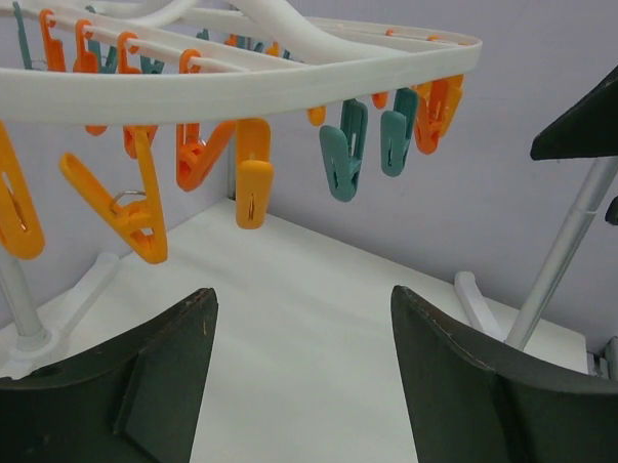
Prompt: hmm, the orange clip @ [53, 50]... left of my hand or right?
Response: I'd say left.

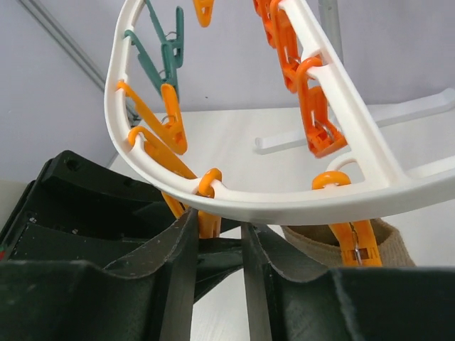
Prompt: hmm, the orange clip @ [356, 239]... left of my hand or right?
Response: I'd say right.

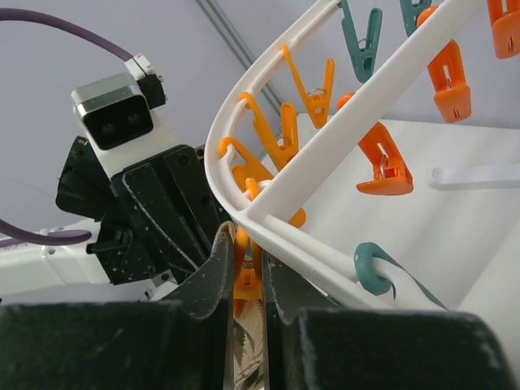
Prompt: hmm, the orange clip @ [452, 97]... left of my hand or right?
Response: I'd say right.

